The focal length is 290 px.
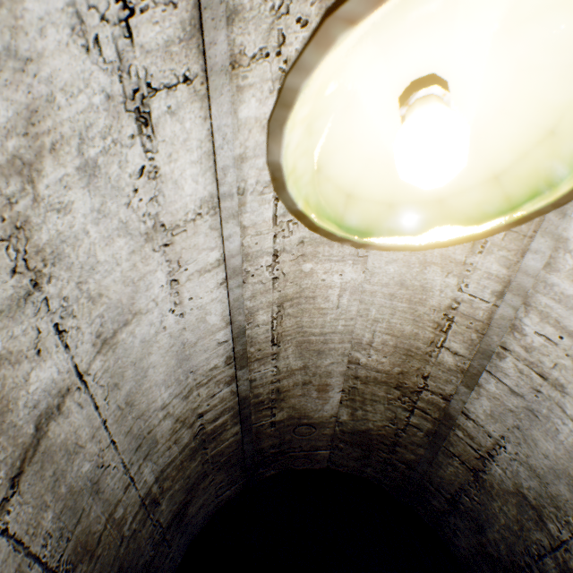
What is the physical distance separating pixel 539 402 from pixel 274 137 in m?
1.15

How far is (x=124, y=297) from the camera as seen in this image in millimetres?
739

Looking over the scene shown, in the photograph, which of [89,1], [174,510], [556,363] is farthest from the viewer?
[174,510]

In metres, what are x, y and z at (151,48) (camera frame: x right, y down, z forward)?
(-0.26, -0.46, 0.56)

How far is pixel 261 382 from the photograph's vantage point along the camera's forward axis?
1.19 m

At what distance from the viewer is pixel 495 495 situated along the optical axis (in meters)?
1.16

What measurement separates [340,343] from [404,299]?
30 cm

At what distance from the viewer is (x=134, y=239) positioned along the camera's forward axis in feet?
2.29

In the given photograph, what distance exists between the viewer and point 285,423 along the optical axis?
138 centimetres

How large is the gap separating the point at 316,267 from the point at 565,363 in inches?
30.9

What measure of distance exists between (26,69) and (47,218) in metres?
0.25

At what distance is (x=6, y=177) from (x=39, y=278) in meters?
0.20

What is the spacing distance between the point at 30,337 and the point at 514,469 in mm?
1571

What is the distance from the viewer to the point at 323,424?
1409 mm

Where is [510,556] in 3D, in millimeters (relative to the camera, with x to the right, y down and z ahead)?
(929, 1118, 1187)

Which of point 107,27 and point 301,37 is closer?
point 107,27

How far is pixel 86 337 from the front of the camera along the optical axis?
71 cm

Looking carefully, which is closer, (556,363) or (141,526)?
(556,363)

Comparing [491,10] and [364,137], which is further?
[364,137]

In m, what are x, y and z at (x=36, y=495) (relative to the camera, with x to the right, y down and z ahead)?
(-0.61, 0.51, 0.69)

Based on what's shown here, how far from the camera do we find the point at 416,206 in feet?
1.98

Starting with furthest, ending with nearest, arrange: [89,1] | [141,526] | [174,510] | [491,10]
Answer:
[174,510]
[141,526]
[89,1]
[491,10]

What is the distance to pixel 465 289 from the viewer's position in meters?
0.90
